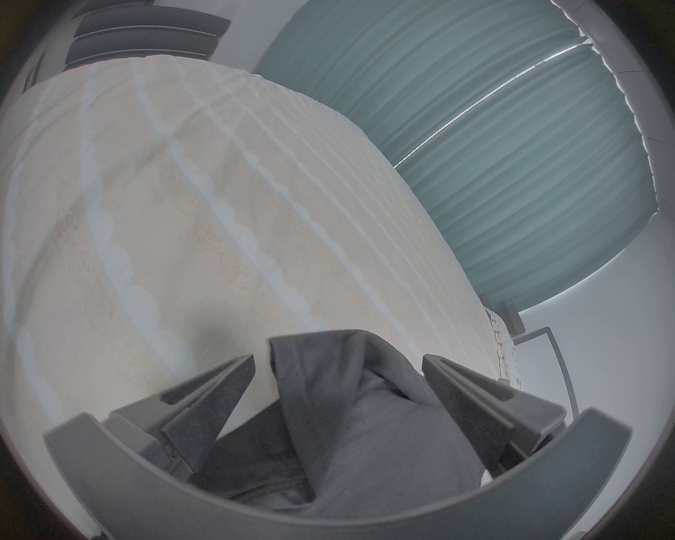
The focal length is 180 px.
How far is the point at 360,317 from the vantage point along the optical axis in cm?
16.2

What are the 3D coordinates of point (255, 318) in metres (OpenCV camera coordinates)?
(-0.048, 0.029, 0.102)

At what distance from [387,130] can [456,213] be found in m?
0.78

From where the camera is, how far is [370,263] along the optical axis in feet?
0.71

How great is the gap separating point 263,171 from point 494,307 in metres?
2.05

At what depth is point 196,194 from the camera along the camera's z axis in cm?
10.5

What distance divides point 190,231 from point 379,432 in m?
0.19

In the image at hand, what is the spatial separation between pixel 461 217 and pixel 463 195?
6.34 inches

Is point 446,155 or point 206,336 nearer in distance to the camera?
point 206,336

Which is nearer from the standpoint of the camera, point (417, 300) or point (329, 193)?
point (329, 193)

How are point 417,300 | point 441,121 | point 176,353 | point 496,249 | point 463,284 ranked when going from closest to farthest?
point 176,353 < point 417,300 < point 463,284 < point 441,121 < point 496,249

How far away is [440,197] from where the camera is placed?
1159 millimetres

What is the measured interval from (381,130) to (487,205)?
0.93 meters

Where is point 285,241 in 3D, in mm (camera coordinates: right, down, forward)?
(-41, -23, 144)

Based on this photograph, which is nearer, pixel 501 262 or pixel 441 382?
pixel 441 382

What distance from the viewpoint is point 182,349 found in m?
0.07

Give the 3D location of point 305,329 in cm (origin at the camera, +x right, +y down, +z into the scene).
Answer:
(-2.1, 4.0, 12.0)

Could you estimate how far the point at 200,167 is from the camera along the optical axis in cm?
11.5

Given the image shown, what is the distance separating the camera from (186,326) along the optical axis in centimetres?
7.4

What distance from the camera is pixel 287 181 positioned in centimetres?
18.3

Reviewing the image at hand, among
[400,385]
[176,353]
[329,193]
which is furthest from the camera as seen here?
[329,193]

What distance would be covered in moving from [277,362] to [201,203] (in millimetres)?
116

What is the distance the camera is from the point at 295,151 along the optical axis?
0.755ft
